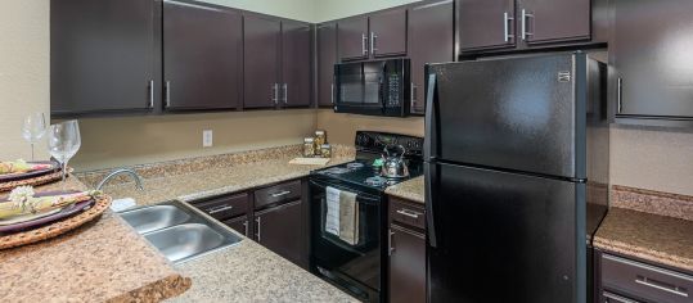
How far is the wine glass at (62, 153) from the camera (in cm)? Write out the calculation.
Edge pixels: (56, 122), (64, 180)
Actual size ≈ 17.9 cm
Apparent size = √((64 − 56)² + (180 − 122)²) = 59 px
Focal length ≈ 400 px
Distance = focal length × actual size ÷ apparent size = 400 × 17.9 ÷ 59 = 121.4 cm
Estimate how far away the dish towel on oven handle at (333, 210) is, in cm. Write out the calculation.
Edge pixels: (333, 187), (332, 233)
Actual size ≈ 31.8 cm
Apparent size = √((333 − 332)² + (233 − 187)²) = 46 px
Distance = focal length × actual size ÷ apparent size = 400 × 31.8 ÷ 46 = 276.5 cm
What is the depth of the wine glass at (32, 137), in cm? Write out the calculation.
Edge pixels: (40, 112), (31, 160)
Actual size ≈ 17.3 cm
Apparent size = √((40 − 31)² + (160 − 112)²) = 49 px
Distance = focal length × actual size ÷ apparent size = 400 × 17.3 ÷ 49 = 141.2 cm
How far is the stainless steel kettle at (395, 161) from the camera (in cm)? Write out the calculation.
Edge pixels: (395, 144), (395, 178)
Actual size ≈ 23.4 cm
Apparent size = 178 − 144 = 34 px
Distance = focal length × actual size ÷ apparent size = 400 × 23.4 ÷ 34 = 275.3 cm
